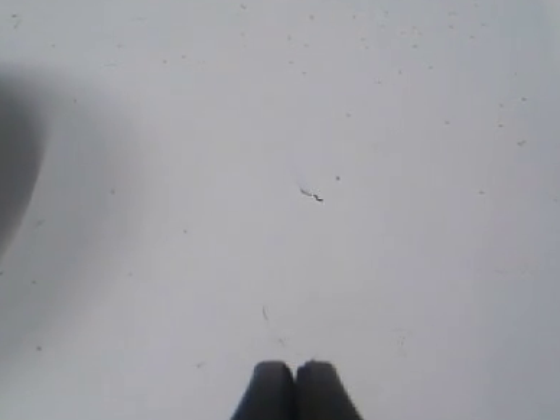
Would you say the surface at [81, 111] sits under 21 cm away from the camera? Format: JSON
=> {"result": false}
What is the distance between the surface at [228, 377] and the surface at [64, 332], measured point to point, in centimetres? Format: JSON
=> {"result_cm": 8.3}
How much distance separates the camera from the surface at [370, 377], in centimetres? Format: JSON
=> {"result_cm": 29.2}
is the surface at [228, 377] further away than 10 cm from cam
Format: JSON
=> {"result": true}
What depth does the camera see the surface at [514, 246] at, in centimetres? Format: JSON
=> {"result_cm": 32.0}
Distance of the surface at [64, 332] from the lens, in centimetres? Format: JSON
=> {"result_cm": 32.6}
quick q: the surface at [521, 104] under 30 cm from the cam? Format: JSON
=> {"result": false}
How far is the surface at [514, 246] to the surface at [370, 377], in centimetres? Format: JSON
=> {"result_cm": 9.1}
